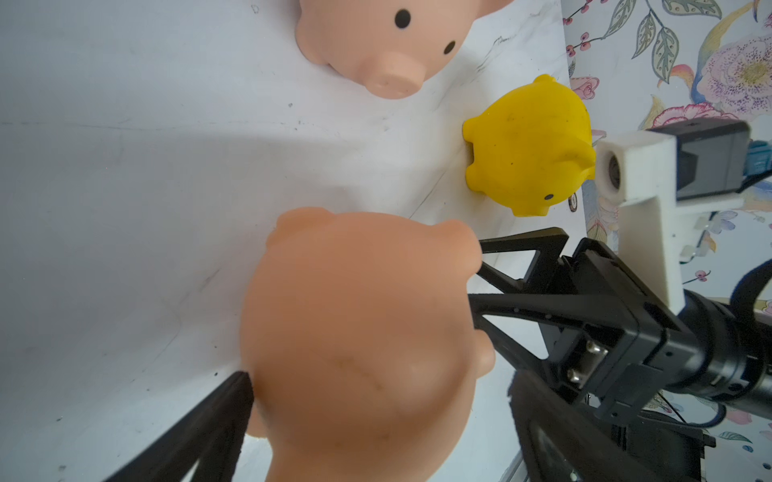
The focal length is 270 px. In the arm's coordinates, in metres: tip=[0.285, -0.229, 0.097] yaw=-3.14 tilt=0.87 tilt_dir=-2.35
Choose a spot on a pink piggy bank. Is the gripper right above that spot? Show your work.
Pink piggy bank: at (387, 42)
Going straight down, the gripper lands at: (290, 337)
Error right in the image ~ 0.017 m
Error up in the image ~ 0.143 m
Image right, in the arm's axes = (cos(yaw), sin(yaw)) = (cos(-3.14), sin(-3.14)) = (-1.000, -0.002)
Image up, in the arm's axes = (-sin(yaw), cos(yaw)) = (0.002, -1.000)
Move = error right * image right + error up * image up = 0.017 * (-1.000, -0.002) + 0.143 * (0.002, -1.000) = (-0.017, -0.143) m
Goal = tip + move = (0.285, -0.229) + (-0.017, -0.143) = (0.268, -0.372) m
Length of the move = sqrt((-0.017)**2 + (-0.143)**2) = 0.144 m
Lined up (within 0.02 m)? 0.144 >= 0.02, so no
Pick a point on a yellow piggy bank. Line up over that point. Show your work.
Yellow piggy bank: at (532, 134)
Going straight down, the gripper lands at: (290, 337)
Error right in the image ~ 0.172 m
Error up in the image ~ 0.143 m
Image right, in the arm's axes = (cos(yaw), sin(yaw)) = (cos(-3.14), sin(-3.14)) = (-1.000, -0.002)
Image up, in the arm's axes = (-sin(yaw), cos(yaw)) = (0.002, -1.000)
Move = error right * image right + error up * image up = 0.172 * (-1.000, -0.002) + 0.143 * (0.002, -1.000) = (-0.172, -0.143) m
Goal = tip + move = (0.285, -0.229) + (-0.172, -0.143) = (0.113, -0.372) m
Length of the move = sqrt((-0.172)**2 + (-0.143)**2) = 0.224 m
Already lined up (within 0.02 m)? 0.224 >= 0.02, so no
